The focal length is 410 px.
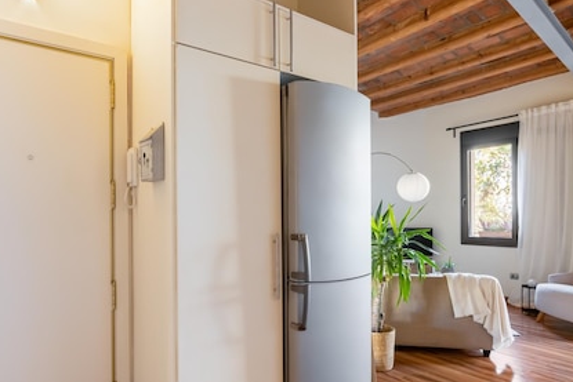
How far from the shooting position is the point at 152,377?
6.66 ft

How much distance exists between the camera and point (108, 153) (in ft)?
7.51

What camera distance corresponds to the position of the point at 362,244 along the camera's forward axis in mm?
2466

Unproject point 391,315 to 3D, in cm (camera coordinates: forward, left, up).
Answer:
(360, -92, -110)

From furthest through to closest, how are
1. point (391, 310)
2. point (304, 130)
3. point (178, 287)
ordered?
point (391, 310) → point (304, 130) → point (178, 287)

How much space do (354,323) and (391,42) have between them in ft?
9.66

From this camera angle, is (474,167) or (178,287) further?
(474,167)

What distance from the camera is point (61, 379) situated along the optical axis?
6.66 feet

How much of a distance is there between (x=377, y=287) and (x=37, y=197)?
7.88ft

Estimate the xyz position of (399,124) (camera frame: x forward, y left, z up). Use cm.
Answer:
(716, -188, 109)

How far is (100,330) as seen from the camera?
2.17 meters

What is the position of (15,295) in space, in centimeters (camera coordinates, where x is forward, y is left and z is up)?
(194, 136, -53)

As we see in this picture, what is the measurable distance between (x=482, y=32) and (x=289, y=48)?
2.63m

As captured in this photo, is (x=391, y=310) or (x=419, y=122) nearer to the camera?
(x=391, y=310)

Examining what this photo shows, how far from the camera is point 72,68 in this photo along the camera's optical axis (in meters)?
2.21

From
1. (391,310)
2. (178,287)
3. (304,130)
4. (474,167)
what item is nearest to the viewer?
(178,287)

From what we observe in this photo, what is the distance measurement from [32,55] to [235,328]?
173 centimetres

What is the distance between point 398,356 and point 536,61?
11.5 ft

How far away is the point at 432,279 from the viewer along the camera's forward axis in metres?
3.51

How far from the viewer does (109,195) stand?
7.46ft

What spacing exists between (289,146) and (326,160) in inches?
8.7

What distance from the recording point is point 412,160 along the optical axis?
6.93m

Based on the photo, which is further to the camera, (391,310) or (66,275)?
(391,310)
